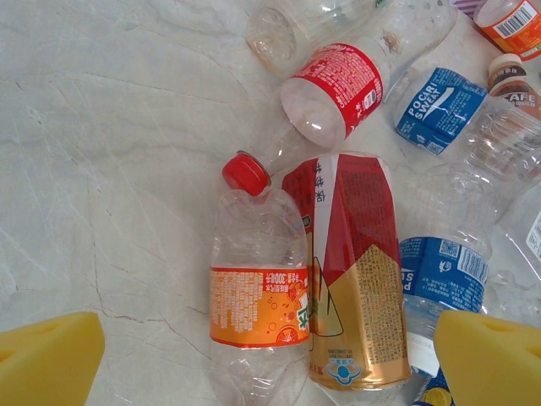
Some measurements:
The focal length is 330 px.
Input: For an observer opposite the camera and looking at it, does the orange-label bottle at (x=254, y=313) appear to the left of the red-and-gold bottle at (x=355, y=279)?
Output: no
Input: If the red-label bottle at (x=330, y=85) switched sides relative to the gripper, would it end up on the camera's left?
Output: yes
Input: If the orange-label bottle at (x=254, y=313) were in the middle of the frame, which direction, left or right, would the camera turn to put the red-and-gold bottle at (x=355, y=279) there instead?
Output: right
